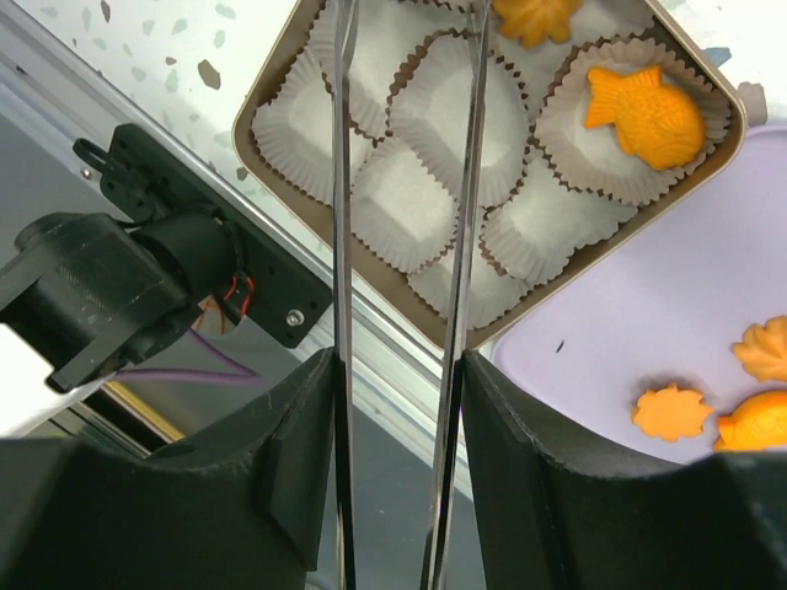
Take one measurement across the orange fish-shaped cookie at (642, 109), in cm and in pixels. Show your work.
Real size ~ 6.3 cm
Edges: (587, 72), (701, 148)
Size in the image = sqrt((701 - 587)**2 + (148 - 72)**2) = 137 px
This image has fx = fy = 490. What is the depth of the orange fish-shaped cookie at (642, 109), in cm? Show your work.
Depth = focal length * real size / size in the image = 490 * 6.3 / 137 = 22.5 cm
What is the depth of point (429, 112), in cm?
26.8
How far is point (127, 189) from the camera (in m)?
0.350
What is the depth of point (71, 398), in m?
0.249
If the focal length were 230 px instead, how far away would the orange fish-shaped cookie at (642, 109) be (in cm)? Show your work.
Depth = focal length * real size / size in the image = 230 * 6.3 / 137 = 10.6 cm
